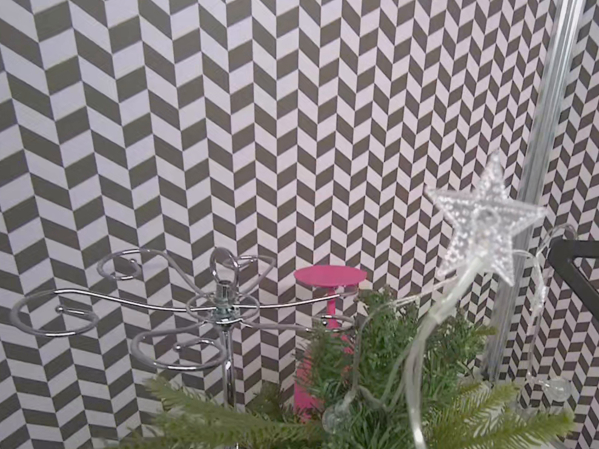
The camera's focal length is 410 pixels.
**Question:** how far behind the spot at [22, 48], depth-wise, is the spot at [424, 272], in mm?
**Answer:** 245 mm

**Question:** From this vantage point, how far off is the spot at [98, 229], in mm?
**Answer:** 513 mm

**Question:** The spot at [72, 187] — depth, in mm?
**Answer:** 495 mm

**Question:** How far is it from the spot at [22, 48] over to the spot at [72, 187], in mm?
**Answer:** 122 mm

